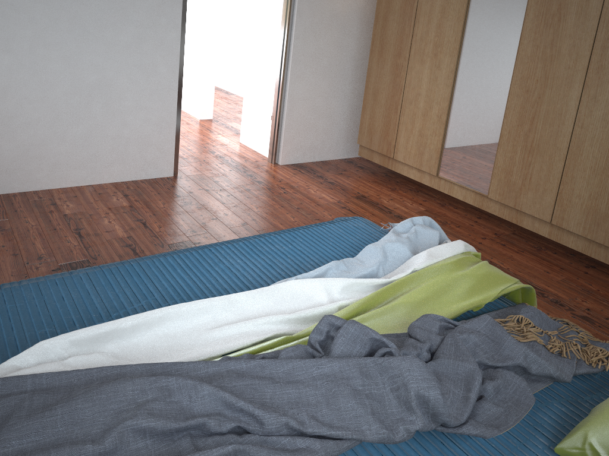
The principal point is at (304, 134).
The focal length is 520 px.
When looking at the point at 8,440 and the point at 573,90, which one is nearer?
the point at 8,440

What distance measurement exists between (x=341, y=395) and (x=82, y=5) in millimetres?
2812

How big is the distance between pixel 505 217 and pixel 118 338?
266 centimetres

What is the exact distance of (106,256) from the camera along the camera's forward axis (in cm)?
259

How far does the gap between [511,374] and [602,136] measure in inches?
73.4

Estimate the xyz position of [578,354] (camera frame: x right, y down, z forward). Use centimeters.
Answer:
(84, 68, 158)

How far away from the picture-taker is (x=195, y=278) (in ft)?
6.27

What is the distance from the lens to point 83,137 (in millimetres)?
3375

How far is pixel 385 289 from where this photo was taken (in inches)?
71.6

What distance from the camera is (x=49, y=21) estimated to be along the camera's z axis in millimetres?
3087

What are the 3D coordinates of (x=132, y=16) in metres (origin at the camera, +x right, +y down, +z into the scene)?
(-1.11, -0.76, 3.36)

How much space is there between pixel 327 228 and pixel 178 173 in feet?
5.80

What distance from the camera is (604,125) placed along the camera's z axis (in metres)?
2.82

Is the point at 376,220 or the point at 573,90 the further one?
the point at 376,220

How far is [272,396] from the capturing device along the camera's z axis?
1.20 meters

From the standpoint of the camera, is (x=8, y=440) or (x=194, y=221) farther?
(x=194, y=221)

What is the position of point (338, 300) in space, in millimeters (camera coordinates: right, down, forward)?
(116, 579, 1798)

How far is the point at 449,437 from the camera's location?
1.31 meters

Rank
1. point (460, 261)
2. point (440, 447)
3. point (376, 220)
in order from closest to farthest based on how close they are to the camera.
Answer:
point (440, 447)
point (460, 261)
point (376, 220)

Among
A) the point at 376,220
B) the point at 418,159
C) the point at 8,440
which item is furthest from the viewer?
the point at 418,159

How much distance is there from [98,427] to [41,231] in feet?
6.43

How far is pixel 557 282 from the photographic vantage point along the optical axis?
9.34ft

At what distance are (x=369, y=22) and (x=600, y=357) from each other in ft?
11.2
